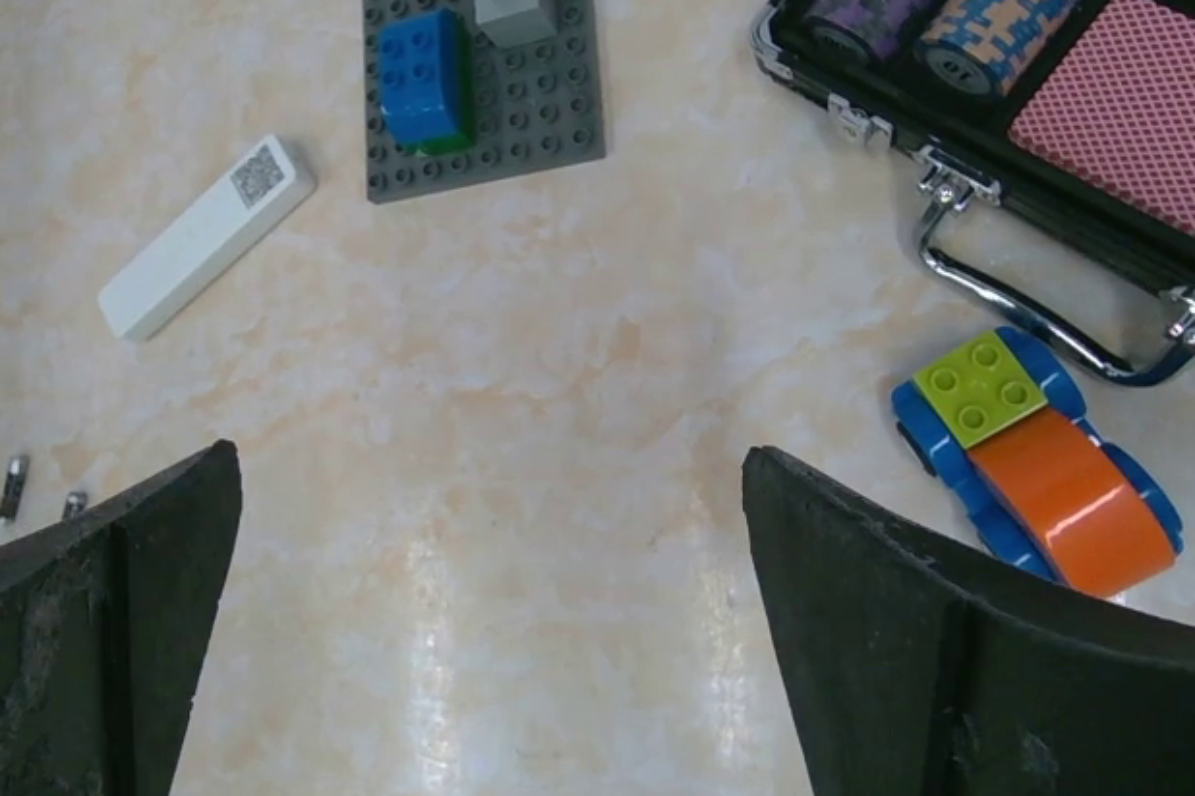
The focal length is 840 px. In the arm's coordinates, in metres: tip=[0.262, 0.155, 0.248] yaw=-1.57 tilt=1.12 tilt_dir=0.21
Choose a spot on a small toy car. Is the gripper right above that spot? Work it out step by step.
Small toy car: at (1072, 514)
Spot straight below the gripper: (716, 499)
Offset right in the image ≈ 0.122 m
Offset up in the image ≈ -0.007 m
Image right, in the arm's axes = (cos(yaw), sin(yaw)) = (cos(-1.57), sin(-1.57)) = (0.001, -1.000)
Image up, in the arm's axes = (-sin(yaw), cos(yaw)) = (1.000, 0.001)
Move = offset right * image right + offset up * image up = 0.122 * (0.001, -1.000) + (-0.007) * (1.000, 0.001) = (-0.007, -0.122) m
Target = tip + move = (0.262, 0.155) + (-0.007, -0.122) = (0.255, 0.033) m
Distance to move = sqrt((-0.007)^2 + (-0.122)^2) = 0.122 m
Lined up (within 0.02 m)? 0.122 >= 0.02, so no
